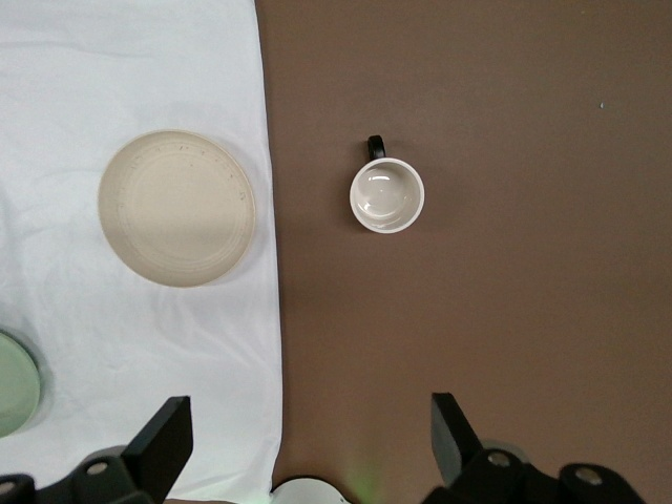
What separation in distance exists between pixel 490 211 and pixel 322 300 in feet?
0.948

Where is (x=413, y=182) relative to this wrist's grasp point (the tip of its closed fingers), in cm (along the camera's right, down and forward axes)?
(11.1, -15.6, 38.3)

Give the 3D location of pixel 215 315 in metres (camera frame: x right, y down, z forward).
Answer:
(-0.192, 0.097, 0.633)

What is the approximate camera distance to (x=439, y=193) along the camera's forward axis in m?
0.603

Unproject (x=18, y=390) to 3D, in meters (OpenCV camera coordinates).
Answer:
(-0.521, 0.222, 0.655)

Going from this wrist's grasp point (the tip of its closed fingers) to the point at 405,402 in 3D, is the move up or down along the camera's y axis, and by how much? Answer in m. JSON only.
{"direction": "down", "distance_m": 0.188}

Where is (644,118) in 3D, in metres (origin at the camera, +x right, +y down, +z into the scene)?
(0.438, -0.195, 0.577)

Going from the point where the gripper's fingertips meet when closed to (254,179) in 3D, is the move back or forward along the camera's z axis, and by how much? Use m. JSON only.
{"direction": "forward", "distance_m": 0.429}

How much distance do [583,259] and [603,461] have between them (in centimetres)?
36.5

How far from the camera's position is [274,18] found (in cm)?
55.5

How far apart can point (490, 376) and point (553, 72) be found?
1.536 feet

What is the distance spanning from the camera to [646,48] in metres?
0.559

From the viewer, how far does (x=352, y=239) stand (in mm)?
618

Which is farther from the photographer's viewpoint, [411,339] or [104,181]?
[411,339]

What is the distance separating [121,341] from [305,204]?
0.368 metres

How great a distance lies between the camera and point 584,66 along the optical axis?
0.564 meters

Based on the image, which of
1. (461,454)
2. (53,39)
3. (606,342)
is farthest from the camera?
(606,342)

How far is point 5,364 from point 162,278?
308mm

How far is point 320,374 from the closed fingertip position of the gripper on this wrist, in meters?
0.518

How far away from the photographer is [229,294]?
0.627m

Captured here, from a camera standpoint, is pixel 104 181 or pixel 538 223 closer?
pixel 104 181

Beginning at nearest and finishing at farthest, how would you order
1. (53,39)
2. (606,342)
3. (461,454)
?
(461,454)
(53,39)
(606,342)

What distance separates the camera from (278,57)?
0.565m

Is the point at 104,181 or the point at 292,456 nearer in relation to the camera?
the point at 104,181

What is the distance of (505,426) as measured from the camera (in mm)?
681

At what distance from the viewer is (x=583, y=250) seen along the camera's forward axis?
0.618 metres

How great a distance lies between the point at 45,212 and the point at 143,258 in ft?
0.531
